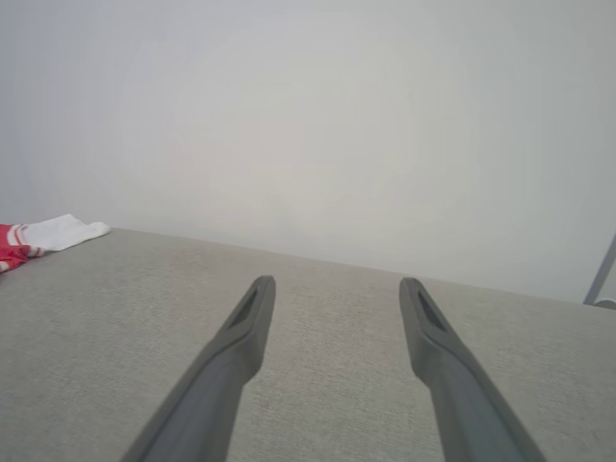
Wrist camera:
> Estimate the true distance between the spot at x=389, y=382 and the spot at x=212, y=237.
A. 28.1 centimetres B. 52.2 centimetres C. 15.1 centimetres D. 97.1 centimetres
B
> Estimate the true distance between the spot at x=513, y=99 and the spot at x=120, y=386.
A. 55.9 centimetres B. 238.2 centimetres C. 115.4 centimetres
A
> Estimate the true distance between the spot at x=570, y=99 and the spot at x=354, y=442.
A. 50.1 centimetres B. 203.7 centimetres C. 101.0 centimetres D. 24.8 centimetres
A
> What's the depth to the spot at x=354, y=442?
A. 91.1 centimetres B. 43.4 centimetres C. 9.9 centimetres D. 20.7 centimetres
D
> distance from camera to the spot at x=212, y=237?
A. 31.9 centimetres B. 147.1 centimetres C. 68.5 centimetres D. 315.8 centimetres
C
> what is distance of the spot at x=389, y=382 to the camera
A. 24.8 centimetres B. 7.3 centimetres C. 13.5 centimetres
A
